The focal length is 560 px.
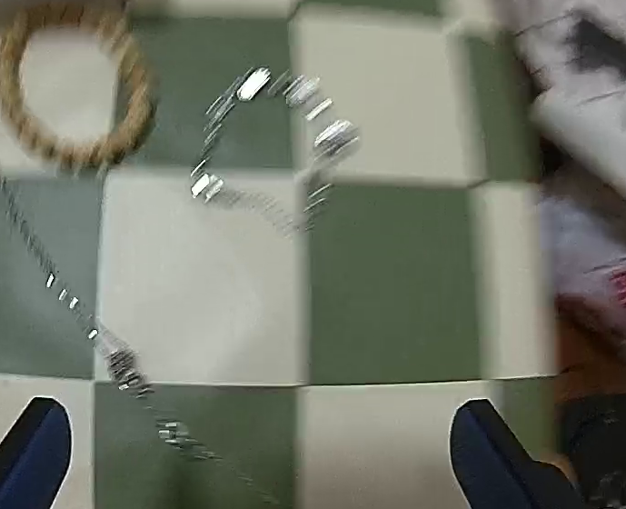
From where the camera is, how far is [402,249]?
21.6cm

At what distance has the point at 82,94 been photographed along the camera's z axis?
0.212 m

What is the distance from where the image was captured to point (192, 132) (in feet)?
0.704

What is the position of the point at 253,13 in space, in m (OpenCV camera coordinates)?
(-0.025, -0.107, 0.231)

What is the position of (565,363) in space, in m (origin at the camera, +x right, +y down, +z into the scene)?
(0.328, 0.138, 0.664)

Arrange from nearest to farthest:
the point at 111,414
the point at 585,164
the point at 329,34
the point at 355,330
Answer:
1. the point at 111,414
2. the point at 355,330
3. the point at 329,34
4. the point at 585,164

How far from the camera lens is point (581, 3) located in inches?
22.54

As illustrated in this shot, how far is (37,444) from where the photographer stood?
0.286 feet

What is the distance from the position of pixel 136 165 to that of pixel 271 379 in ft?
0.315

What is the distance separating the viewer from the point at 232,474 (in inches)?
7.40

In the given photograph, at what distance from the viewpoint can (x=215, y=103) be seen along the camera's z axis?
0.717ft

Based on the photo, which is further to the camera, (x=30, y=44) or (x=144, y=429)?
(x=30, y=44)

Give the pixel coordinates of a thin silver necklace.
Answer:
(123, 367)

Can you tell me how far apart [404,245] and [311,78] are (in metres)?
0.080

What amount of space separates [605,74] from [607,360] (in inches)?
14.47

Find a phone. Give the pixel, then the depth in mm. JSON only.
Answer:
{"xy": [618, 65], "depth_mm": 552}

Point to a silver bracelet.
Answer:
[273, 152]

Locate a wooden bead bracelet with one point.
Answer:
[73, 88]

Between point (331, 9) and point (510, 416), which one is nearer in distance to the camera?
point (510, 416)

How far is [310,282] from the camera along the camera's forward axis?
20.8cm

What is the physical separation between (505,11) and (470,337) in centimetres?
57.4
